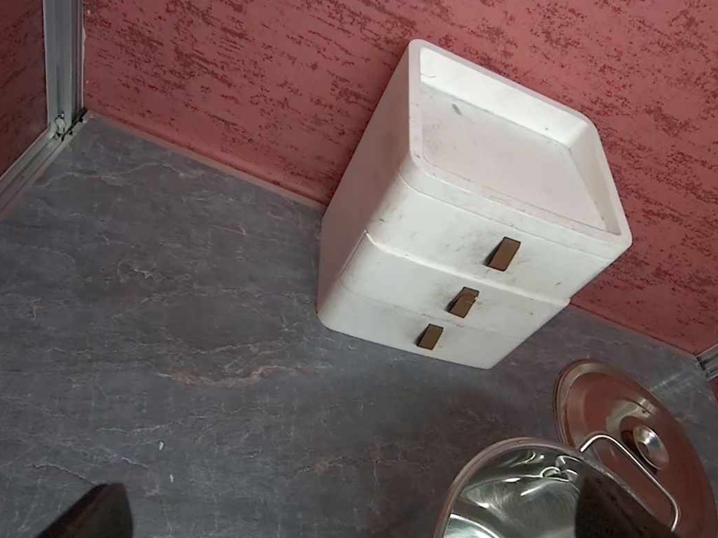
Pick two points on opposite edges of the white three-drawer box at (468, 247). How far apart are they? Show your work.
Physical size ~ 33.3 cm
Opposite edges: (419, 352), (540, 95)
Size in the image = sqrt((540 - 419)**2 + (352 - 95)**2) = 284 px
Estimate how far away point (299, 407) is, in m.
0.508
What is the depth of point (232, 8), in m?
0.564
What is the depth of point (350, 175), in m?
0.614
